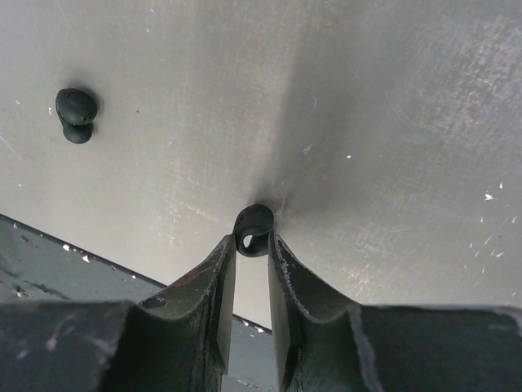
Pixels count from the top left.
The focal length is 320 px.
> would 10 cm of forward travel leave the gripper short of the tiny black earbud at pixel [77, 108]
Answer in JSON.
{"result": false}
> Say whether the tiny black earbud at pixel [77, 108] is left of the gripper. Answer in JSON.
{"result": true}
